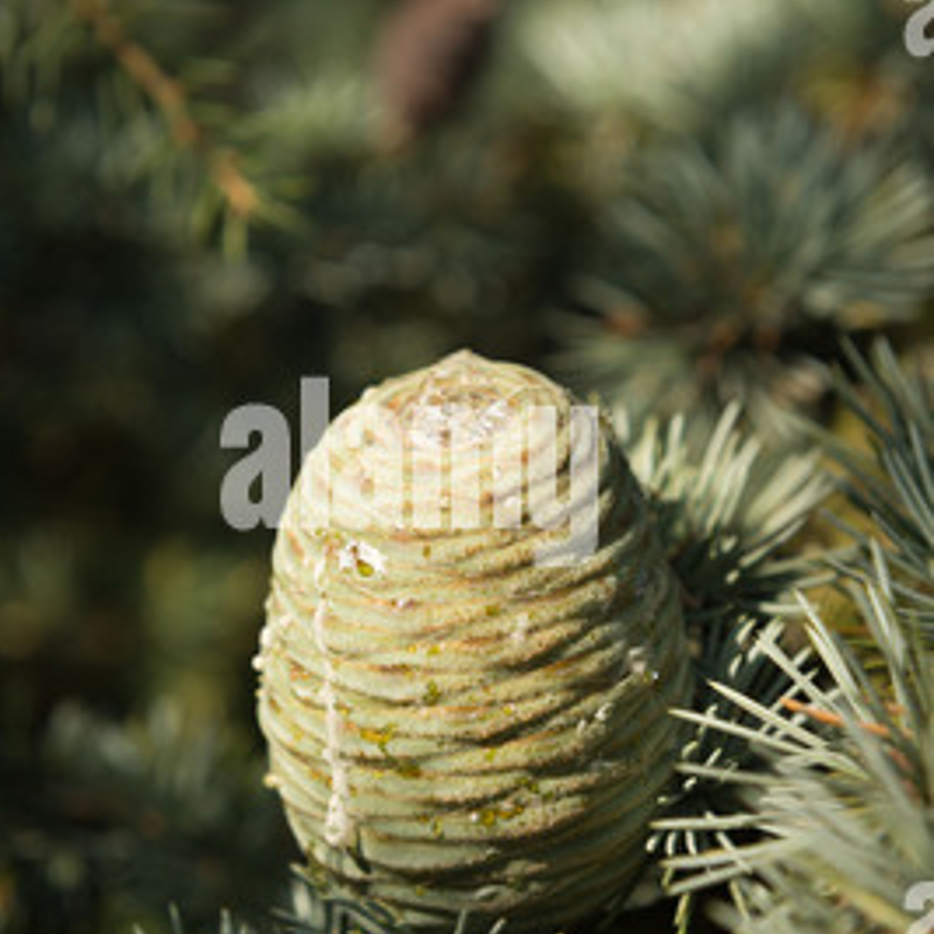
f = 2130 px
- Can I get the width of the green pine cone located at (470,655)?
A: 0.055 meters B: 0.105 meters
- A
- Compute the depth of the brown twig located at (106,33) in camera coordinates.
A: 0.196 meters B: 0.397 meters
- B
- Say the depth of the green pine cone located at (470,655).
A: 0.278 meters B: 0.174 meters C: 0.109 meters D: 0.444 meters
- A
